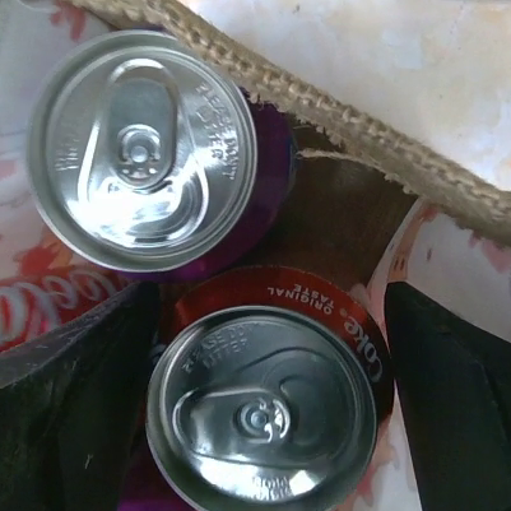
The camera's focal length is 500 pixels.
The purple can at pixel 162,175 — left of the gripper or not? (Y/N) Y
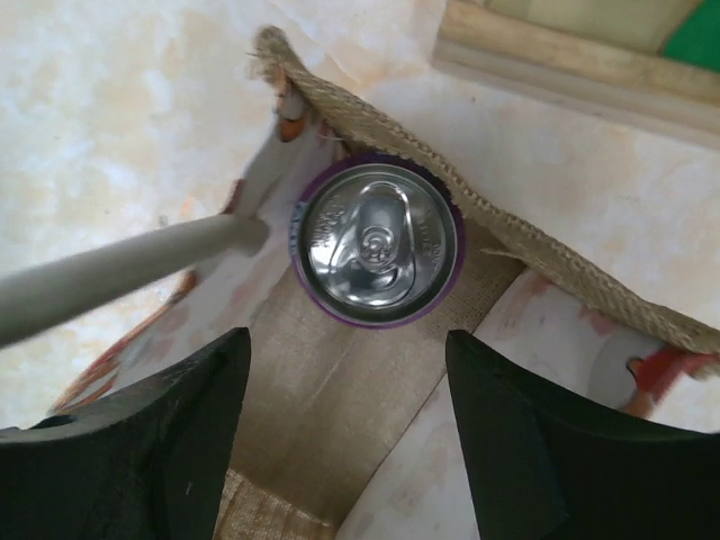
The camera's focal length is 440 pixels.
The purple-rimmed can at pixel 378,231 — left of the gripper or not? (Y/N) N
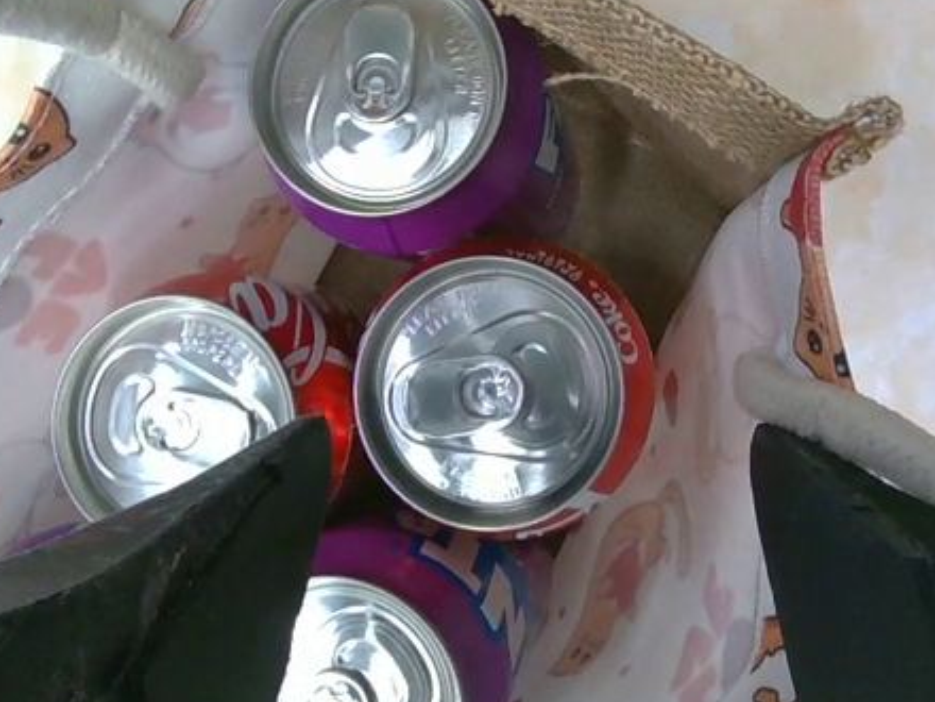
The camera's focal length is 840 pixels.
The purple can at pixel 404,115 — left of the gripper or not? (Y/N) Y
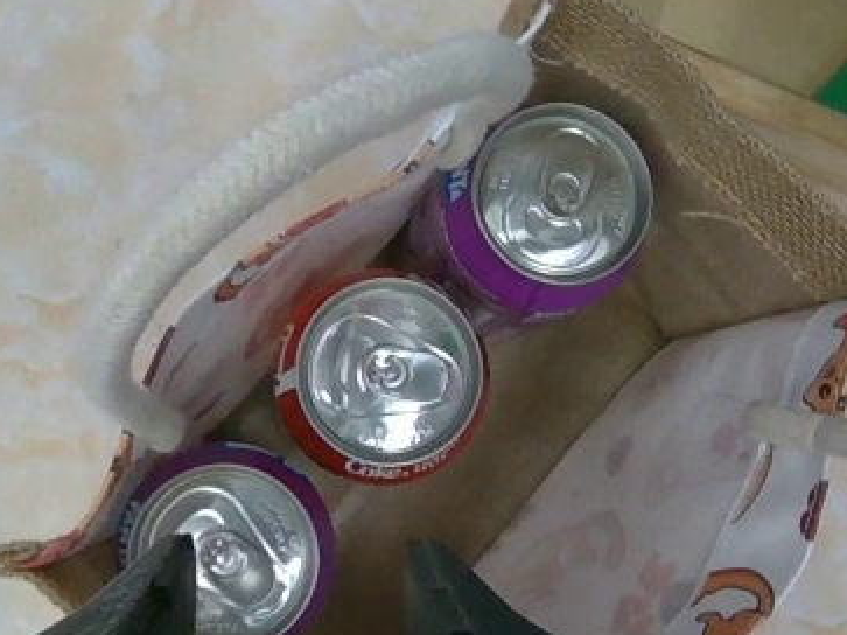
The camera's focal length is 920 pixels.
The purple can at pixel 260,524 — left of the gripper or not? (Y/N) Y
